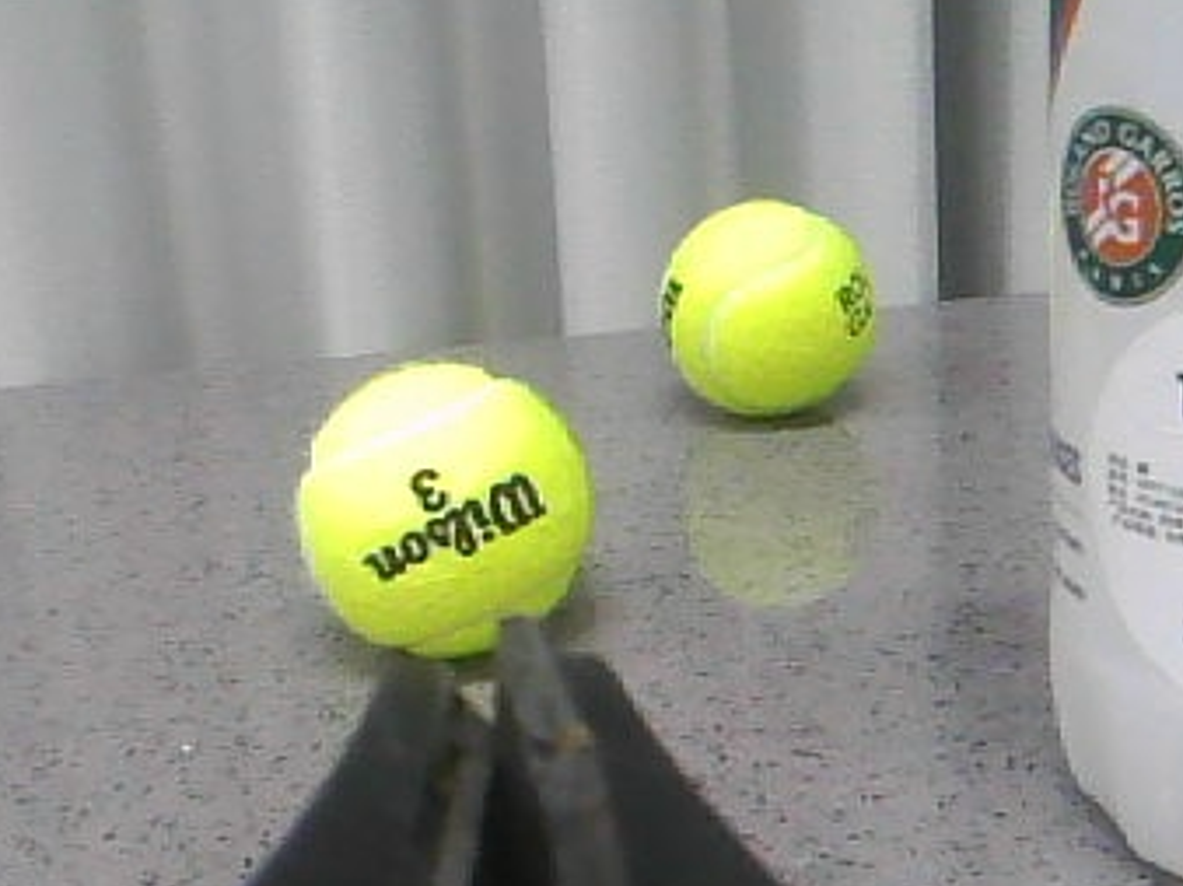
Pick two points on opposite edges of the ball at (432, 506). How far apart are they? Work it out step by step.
Physical span ~ 6.4 cm
Endpoints: (308, 468), (582, 552)
Apparent span = sqrt((582 - 308)**2 + (552 - 468)**2) = 287 px
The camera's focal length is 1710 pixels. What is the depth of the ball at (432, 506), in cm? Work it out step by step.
Depth = focal length * physical span / apparent span = 1710 * 6.4 / 287 = 38.1 cm
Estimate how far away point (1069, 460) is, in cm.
28.7
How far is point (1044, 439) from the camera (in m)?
0.504
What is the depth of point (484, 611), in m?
0.377
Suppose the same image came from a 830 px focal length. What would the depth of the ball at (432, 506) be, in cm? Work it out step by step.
Depth = focal length * physical span / apparent span = 830 * 6.4 / 287 = 18.5 cm
